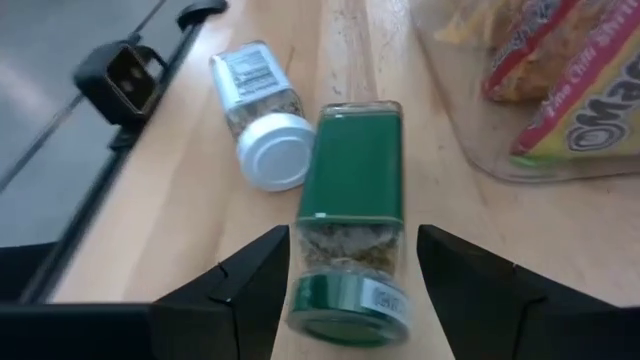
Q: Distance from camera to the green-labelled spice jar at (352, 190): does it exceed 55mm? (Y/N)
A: Y
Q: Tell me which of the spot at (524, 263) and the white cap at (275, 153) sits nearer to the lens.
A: spot at (524, 263)
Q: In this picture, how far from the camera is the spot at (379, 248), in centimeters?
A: 11
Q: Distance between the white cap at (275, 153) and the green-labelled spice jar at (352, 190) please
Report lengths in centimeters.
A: 6
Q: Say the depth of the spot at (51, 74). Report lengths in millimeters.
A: 2316
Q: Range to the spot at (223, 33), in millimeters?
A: 344
